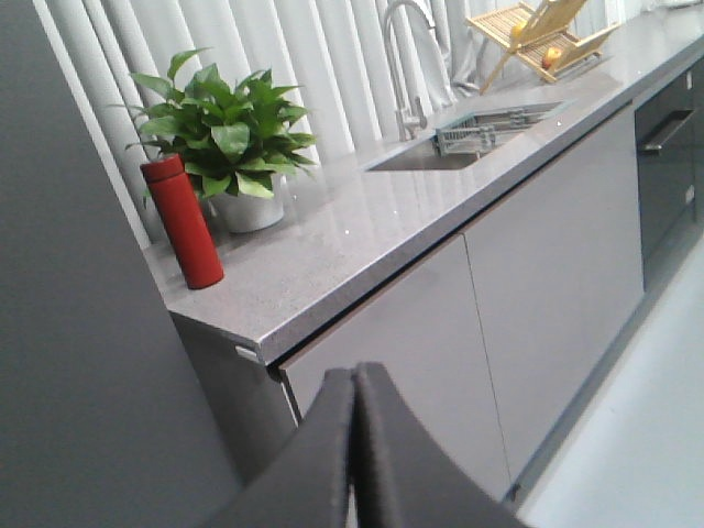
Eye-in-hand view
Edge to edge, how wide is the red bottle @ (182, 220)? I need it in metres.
0.064 metres

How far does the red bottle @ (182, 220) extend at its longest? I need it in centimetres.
23.0 centimetres

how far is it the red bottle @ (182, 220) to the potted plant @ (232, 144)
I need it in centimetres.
19.0 centimetres

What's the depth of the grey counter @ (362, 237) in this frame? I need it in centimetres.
99.4 centimetres

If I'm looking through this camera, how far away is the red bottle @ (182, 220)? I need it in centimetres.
89.6 centimetres

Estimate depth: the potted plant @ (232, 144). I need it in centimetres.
100.1 centimetres

